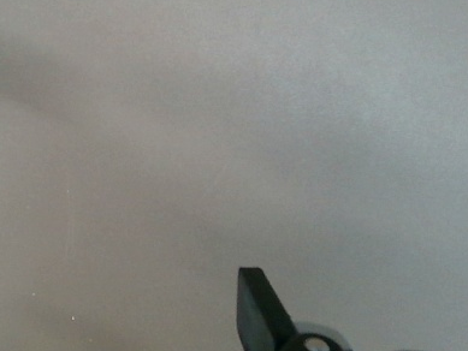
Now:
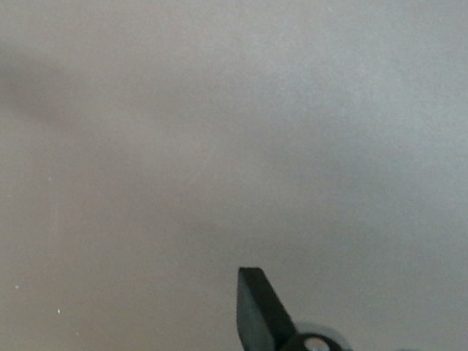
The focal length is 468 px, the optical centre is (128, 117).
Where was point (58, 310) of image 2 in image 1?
[72, 317]
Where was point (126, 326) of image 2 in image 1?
[138, 333]
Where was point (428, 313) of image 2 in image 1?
[432, 325]
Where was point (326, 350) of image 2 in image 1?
on the gripper
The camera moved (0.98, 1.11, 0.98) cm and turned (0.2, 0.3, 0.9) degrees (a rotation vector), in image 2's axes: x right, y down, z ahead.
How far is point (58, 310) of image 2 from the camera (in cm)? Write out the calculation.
Match in image 1: (72, 317)
Lens distortion: small
Without the rotation = (72, 317) rotated by (-0.2, -0.3, -0.9) degrees = (73, 320)
Parallax in x = 73 - 58 = 15 px
Pixels from centre = 73 - 128 = -55 px
Depth = (focal length · move right - pixels from centre · move ahead) / parallax = (468 · 0.98 - (-55) · 0.98) / 15 = (458.64 - (-53.9)) / 15 = 512.54 / 15 = 34.2 cm
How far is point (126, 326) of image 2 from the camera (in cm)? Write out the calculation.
Match in image 1: (138, 333)
Lens distortion: small
Without the rotation = (138, 333) rotated by (-0.2, -0.3, -0.9) degrees = (139, 335)
Parallax in x = 139 - 126 = 13 px
Pixels from centre = 139 - 128 = 11 px
Depth = (focal length · move right - pixels from centre · move ahead) / parallax = (468 · 0.98 - 11 · 0.98) / 13 = (458.64 - 10.78) / 13 = 447.86 / 13 = 34.5 cm
